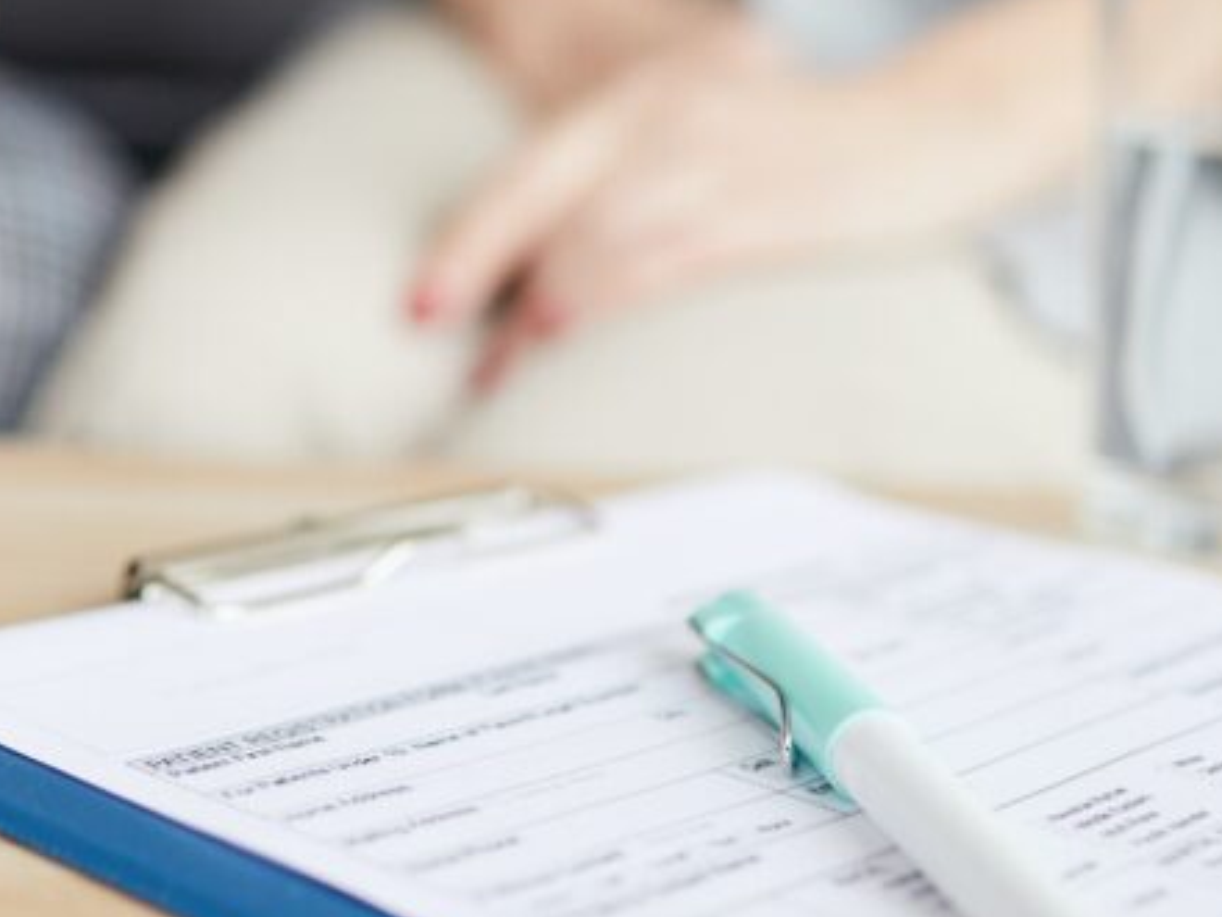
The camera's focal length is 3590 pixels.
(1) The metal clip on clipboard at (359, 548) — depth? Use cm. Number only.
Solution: 74.5
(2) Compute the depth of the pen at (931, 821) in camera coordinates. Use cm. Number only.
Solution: 58.5
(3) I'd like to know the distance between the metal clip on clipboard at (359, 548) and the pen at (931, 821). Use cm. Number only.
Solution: 18.6
